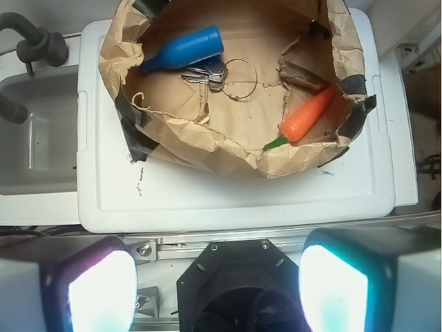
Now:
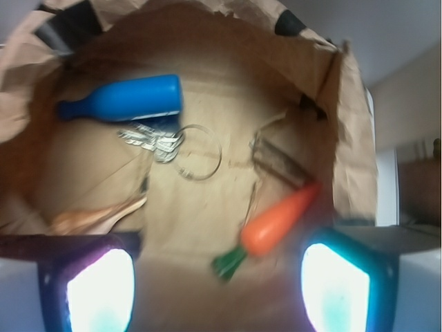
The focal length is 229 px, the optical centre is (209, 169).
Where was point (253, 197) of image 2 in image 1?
[285, 105]
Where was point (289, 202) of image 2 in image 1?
[313, 102]
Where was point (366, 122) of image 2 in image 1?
[347, 17]
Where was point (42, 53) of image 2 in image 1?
[140, 18]
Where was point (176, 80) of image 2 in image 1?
[216, 29]
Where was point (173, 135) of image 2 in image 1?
[220, 71]
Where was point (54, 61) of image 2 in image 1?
[147, 23]
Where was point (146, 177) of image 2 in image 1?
[206, 102]
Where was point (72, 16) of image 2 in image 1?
out of view
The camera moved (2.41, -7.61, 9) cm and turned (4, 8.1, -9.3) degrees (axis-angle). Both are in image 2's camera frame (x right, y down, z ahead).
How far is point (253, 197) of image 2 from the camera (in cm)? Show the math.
Same point in image 1: (285, 105)
Lens distortion: small
With the camera's turn undone = (285, 105) rotated by (-4, -8.1, 9.3) degrees = (257, 134)
Shift in y = 134 - 197 = -63 px
Pixels from centre = 134 - 169 = -35 px
Depth = (focal length * move down - pixels from centre * move ahead) / shift = (229 * (-7.61) - (-35) * 9) / (-63) = (-1742.69 - (-315)) / (-63) = -1427.69 / (-63) = 22.7 cm
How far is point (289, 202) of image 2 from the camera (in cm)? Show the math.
Same point in image 1: (313, 102)
Lens distortion: small
With the camera's turn undone = (313, 102) rotated by (-4, -8.1, 9.3) degrees = (282, 136)
Shift in y = 136 - 202 = -66 px
Pixels from centre = 136 - 169 = -33 px
Depth = (focal length * move down - pixels from centre * move ahead) / shift = (229 * (-7.61) - (-33) * 9) / (-66) = (-1742.69 - (-297)) / (-66) = -1445.69 / (-66) = 21.9 cm
